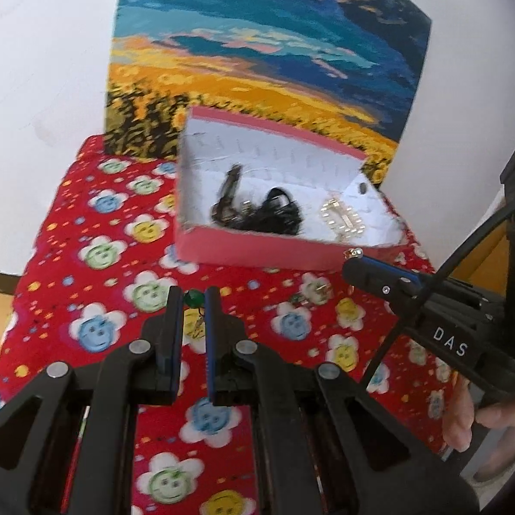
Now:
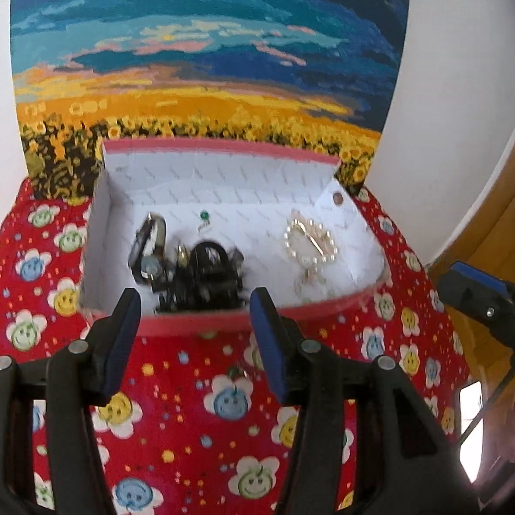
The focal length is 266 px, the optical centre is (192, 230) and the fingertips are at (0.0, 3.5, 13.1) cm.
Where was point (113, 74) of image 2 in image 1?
[202, 57]
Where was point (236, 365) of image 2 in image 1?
[295, 295]
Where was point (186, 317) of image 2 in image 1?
[268, 236]
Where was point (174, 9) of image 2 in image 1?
[257, 18]
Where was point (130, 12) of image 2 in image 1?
[224, 12]
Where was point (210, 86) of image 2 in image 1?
[275, 83]
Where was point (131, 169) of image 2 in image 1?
[206, 136]
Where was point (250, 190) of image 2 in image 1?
[294, 174]
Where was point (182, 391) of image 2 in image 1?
[254, 311]
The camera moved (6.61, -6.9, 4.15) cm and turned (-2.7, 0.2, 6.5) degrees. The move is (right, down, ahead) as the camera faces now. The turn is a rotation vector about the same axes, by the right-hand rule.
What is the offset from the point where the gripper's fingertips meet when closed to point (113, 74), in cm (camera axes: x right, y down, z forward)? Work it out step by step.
Match in image 1: (202, 57)
Lens distortion: too large to triangulate
Depth ≈ 22.4 cm
Right of the camera ≈ -7.9 cm
Down from the camera ≈ -15.6 cm
Offset = (right, down, depth) − fingertips = (-7.9, -15.6, 22.4) − (0.0, 3.5, 13.1) = (-7.9, -19.1, 9.3) cm
Would the fingertips close on that exact spot? no
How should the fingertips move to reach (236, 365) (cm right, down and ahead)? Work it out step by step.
Match in image 1: (295, 295)
Lens distortion: too large to triangulate
Depth ≈ 19.1 cm
Right of the camera ≈ 3.5 cm
Down from the camera ≈ 10.8 cm
Offset = (right, down, depth) − fingertips = (3.5, 10.8, 19.1) − (0.0, 3.5, 13.1) = (3.5, 7.3, 6.0) cm
Would the fingertips close on that exact spot? no
